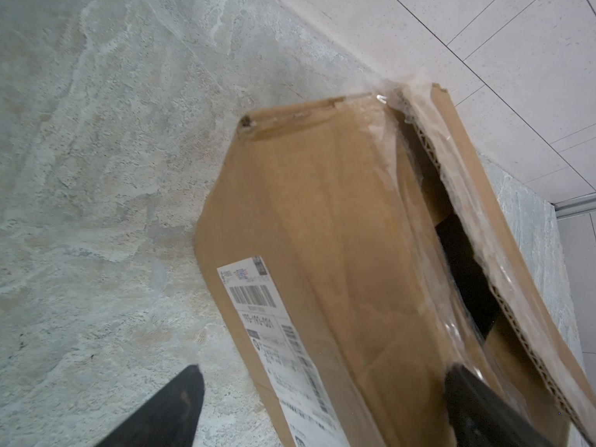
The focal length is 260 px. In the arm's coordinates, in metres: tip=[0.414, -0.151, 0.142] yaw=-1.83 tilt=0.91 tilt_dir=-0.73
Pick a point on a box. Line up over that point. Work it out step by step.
Box: at (364, 270)
Going straight down, the gripper lands at: (320, 380)
Error right in the picture ≈ 0.002 m
Error up in the picture ≈ 0.033 m
Picture right, in the arm's axes = (cos(yaw), sin(yaw)) = (cos(-1.83), sin(-1.83)) = (-0.256, -0.967)
Picture up, in the arm's axes = (-sin(yaw), cos(yaw)) = (0.967, -0.256)
Move = error right · picture right + error up · picture up = 0.002 · (-0.256, -0.967) + 0.033 · (0.967, -0.256) = (0.031, -0.010) m
Target = tip + move = (0.414, -0.151) + (0.031, -0.010) = (0.445, -0.161) m
Length of the move = √(0.031² + (-0.010)²) = 0.033 m
Lined up already (within 0.02 m)? 0.033 ≥ 0.02, so no
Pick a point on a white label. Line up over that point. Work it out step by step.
White label: at (297, 405)
Going straight down, the gripper lands at: (320, 380)
Error right in the picture ≈ 0.018 m (measured parallel to the ground, though from here the point appears left of the landing spot)
Error up in the picture ≈ -0.021 m
Picture right, in the arm's axes = (cos(yaw), sin(yaw)) = (cos(-1.83), sin(-1.83)) = (-0.256, -0.967)
Picture up, in the arm's axes = (-sin(yaw), cos(yaw)) = (0.967, -0.256)
Move = error right · picture right + error up · picture up = 0.018 · (-0.256, -0.967) + (-0.021) · (0.967, -0.256) = (-0.025, -0.012) m
Target = tip + move = (0.414, -0.151) + (-0.025, -0.012) = (0.389, -0.163) m
Length of the move = √((-0.025)² + (-0.012)²) = 0.028 m
Lined up already (within 0.02 m)? 0.028 ≥ 0.02, so no
